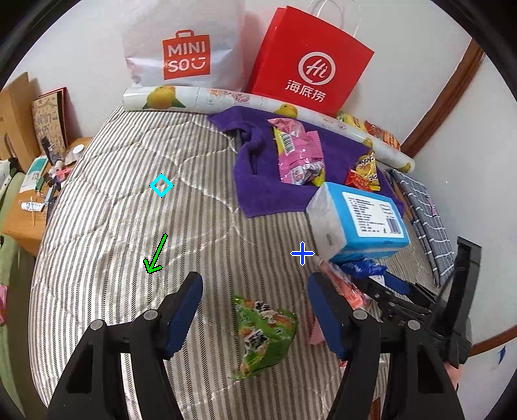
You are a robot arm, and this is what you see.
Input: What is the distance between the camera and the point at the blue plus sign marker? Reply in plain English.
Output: The image puts the point at the blue plus sign marker at a depth of 23.9 cm.
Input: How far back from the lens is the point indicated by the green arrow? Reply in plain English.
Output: The camera sees the point indicated by the green arrow at a depth of 17.0 cm.
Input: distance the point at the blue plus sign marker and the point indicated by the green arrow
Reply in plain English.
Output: Between the point at the blue plus sign marker and the point indicated by the green arrow, the distance is 17.6 cm.
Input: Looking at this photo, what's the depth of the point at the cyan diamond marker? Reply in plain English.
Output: Seen from the camera, the point at the cyan diamond marker lies at a depth of 23.0 cm.
